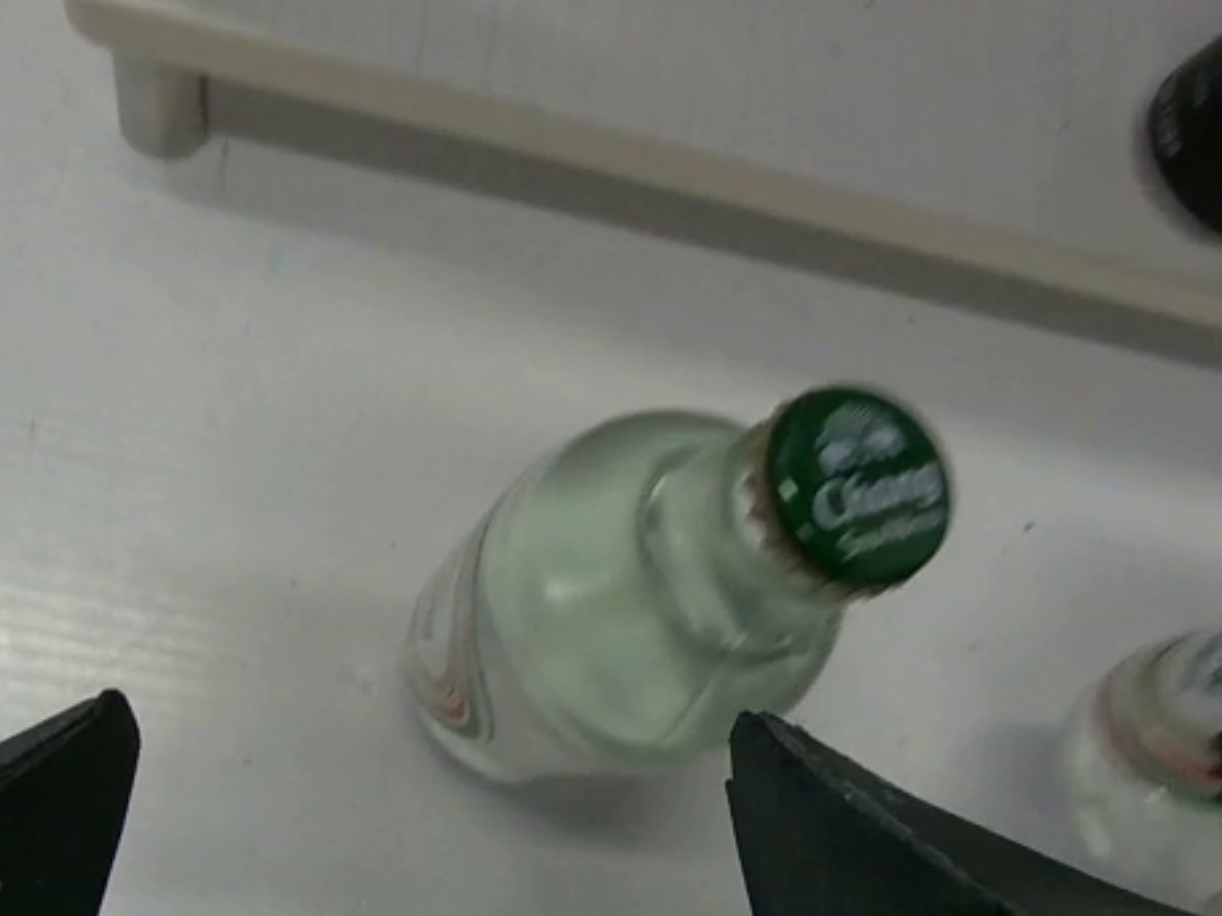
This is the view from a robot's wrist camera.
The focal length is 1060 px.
* **the green cap width estimate:** 2.6 centimetres
* **the bottle at (648, 592) camera range:** 15.9 centimetres
